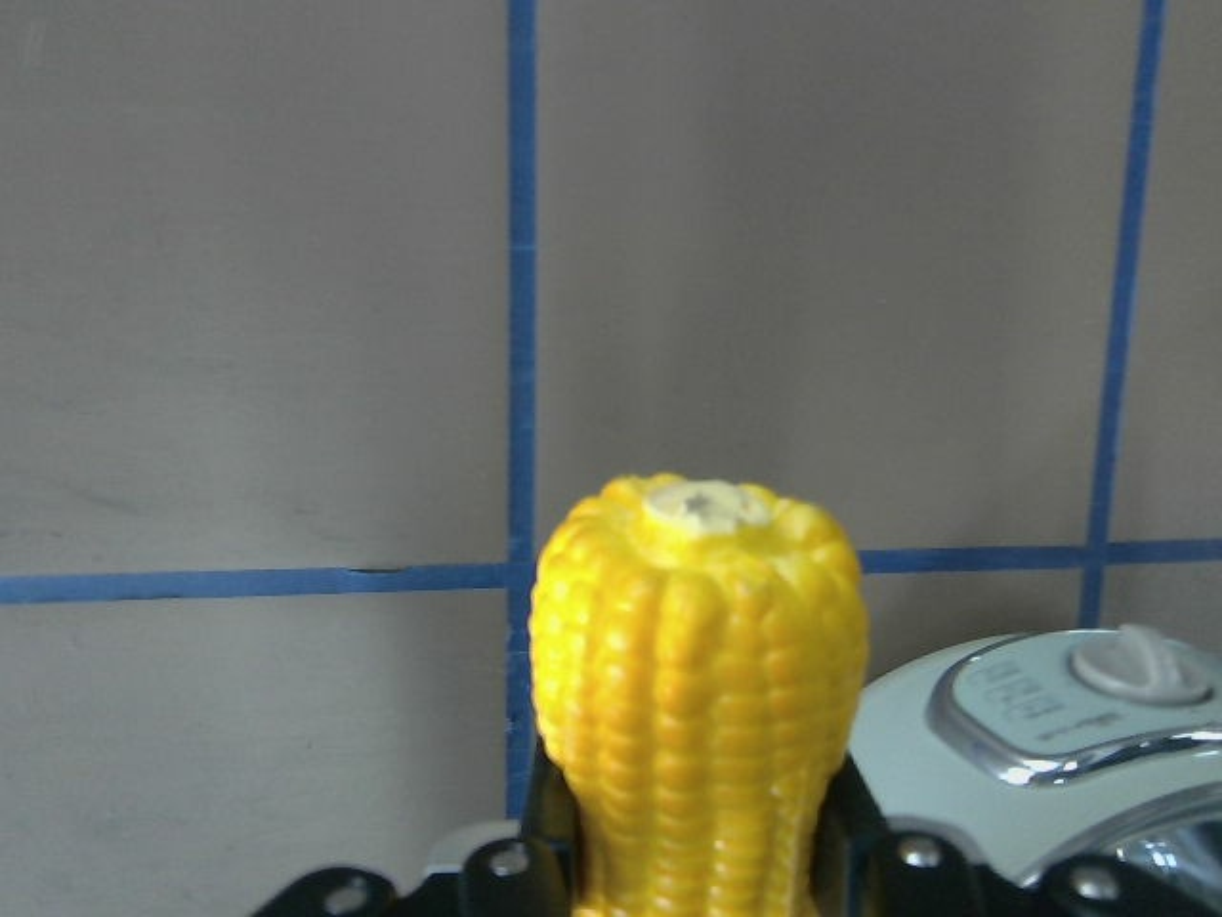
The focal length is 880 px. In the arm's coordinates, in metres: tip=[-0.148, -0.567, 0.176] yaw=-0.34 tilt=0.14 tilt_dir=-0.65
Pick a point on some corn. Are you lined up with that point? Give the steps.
Corn: pixel (697, 616)
Spot straight below the gripper: (684, 778)
Gap right in the picture ~ -0.006 m
Gap up in the picture ~ 0.043 m
Picture right, in the arm's axes = (cos(yaw), sin(yaw)) = (cos(-0.34), sin(-0.34)) = (0.943, -0.333)
Picture up, in the arm's axes = (-sin(yaw), cos(yaw)) = (0.333, 0.943)
Move = gap right * picture right + gap up * picture up = -0.006 * (0.943, -0.333) + 0.043 * (0.333, 0.943) = (0.009, 0.043) m
Goal = tip + move = (-0.148, -0.567) + (0.009, 0.043) = (-0.139, -0.524) m
Distance to move = sqrt(0.009**2 + 0.043**2) = 0.044 m
Lined up (within 0.02 m)? 0.044 >= 0.02, so no
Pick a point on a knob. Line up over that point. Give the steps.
Knob: pixel (1131, 663)
Spot straight below the gripper: (684, 778)
Gap right in the picture ~ 0.166 m
Gap up in the picture ~ -0.026 m (as if seen from straight overhead; perspective puts the point's pixel above the landing spot)
Picture right, in the arm's axes = (cos(yaw), sin(yaw)) = (cos(-0.34), sin(-0.34)) = (0.943, -0.333)
Picture up, in the arm's axes = (-sin(yaw), cos(yaw)) = (0.333, 0.943)
Move = gap right * picture right + gap up * picture up = 0.166 * (0.943, -0.333) + (-0.026) * (0.333, 0.943) = (0.148, -0.080) m
Goal = tip + move = (-0.148, -0.567) + (0.148, -0.080) = (0.000, -0.647) m
Distance to move = sqrt(0.148**2 + (-0.080)**2) = 0.168 m
Lined up already (within 0.02 m)? 0.168 >= 0.02, so no
